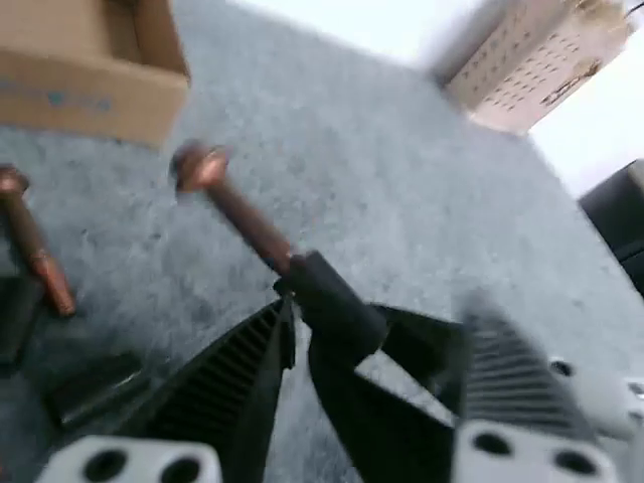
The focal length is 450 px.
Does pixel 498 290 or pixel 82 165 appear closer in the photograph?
pixel 82 165

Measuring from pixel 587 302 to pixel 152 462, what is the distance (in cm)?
49.8

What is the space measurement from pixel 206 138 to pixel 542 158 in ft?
1.770

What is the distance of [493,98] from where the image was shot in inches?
23.21

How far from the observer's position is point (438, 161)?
1.545 feet

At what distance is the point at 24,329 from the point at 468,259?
325 millimetres

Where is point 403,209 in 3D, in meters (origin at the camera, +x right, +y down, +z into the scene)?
(0.067, -0.026, 0.379)

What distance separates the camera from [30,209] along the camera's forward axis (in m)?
0.208

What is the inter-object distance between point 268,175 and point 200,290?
110 millimetres

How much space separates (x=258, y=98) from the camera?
0.361 metres

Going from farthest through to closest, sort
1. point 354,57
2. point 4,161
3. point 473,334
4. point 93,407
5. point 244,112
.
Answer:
point 354,57 → point 244,112 → point 4,161 → point 93,407 → point 473,334

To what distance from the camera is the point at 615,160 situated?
0.961 metres

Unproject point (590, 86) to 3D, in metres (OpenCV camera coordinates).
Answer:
(0.423, -0.246, 0.720)

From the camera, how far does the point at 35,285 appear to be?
0.186 meters

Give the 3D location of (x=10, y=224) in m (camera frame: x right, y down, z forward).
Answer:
(-0.136, -0.007, 0.198)

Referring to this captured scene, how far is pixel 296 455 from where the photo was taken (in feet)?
0.681

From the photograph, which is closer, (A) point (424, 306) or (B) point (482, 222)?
(A) point (424, 306)

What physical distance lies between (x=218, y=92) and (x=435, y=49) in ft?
1.111

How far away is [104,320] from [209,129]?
157 millimetres

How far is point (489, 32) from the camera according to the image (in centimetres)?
57.4

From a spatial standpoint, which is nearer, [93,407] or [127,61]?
[93,407]

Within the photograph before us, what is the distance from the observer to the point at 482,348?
99mm

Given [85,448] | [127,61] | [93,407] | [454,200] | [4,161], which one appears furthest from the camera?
[454,200]
